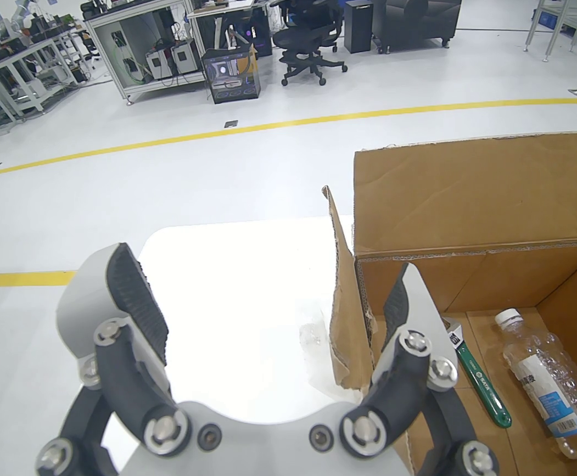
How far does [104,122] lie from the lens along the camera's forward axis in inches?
105.84

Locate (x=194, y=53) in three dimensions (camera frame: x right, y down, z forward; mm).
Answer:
(-975, -1926, 2691)

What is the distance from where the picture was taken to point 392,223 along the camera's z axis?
31.0cm

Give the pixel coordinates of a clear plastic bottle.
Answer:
(546,383)

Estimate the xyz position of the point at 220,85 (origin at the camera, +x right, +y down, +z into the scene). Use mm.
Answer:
(-651, -1475, 2531)

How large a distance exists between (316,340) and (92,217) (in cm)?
188.6

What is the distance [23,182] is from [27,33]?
10.470 feet

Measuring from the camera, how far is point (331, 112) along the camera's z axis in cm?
224.4

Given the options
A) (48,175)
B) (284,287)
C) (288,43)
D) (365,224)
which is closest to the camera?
(365,224)

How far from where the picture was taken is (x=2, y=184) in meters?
2.120

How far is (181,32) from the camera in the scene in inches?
118.78

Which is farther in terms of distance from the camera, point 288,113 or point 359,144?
point 288,113

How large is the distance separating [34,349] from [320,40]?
325.6 cm

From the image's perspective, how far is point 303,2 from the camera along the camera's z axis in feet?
8.532

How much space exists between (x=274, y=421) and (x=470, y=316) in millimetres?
340

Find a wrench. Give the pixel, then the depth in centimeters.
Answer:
[480,383], 35.2 centimeters

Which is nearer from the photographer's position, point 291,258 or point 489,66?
point 291,258

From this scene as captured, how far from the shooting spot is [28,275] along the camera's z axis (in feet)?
4.504

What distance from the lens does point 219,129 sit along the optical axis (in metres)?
2.257
